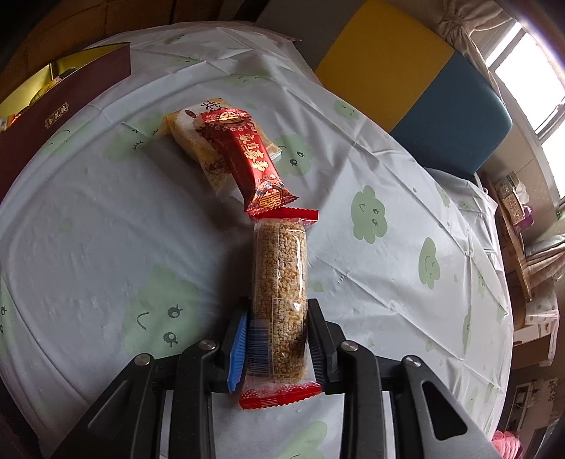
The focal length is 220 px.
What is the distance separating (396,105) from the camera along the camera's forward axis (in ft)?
1.917

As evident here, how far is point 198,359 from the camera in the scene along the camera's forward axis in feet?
0.222

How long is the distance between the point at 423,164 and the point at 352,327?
0.827m

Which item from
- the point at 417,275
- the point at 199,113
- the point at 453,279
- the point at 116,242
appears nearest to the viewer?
the point at 116,242

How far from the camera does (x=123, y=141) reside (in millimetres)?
132

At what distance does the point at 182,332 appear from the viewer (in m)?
0.103

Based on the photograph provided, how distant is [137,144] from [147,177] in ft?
0.131

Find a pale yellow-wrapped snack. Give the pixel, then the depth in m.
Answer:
(198, 145), 0.127 m

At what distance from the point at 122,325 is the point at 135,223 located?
0.207 feet

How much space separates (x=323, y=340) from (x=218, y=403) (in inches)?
2.78

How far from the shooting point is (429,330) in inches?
6.50

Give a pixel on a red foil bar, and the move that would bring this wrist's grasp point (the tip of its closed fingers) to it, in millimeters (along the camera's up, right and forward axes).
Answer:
(244, 155), offset (92, -22, -4)

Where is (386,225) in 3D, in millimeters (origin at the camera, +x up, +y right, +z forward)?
(20, 109, 196)

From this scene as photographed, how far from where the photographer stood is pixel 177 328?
0.103m

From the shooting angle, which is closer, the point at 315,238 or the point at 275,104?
the point at 315,238

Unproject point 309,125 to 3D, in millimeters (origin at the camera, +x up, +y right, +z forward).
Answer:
(133, 36, 212)

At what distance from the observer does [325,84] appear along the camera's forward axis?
0.651 m

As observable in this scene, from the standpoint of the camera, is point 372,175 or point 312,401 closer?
point 312,401

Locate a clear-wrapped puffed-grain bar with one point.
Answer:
(281, 282)

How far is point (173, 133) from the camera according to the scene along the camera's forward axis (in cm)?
12.9
